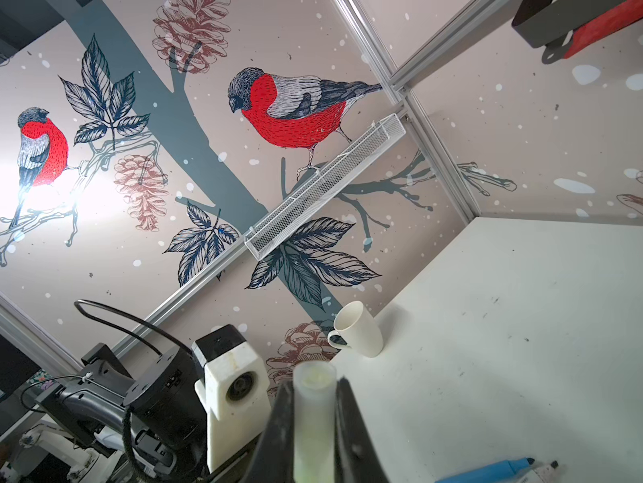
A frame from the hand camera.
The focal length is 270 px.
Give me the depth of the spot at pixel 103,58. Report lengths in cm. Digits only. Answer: 56.9
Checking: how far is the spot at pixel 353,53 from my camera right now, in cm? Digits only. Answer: 70.0
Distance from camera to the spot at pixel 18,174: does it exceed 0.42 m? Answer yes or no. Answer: yes
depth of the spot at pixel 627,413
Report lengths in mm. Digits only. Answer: 306
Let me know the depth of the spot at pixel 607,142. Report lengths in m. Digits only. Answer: 0.460
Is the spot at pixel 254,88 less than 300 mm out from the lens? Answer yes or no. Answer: no
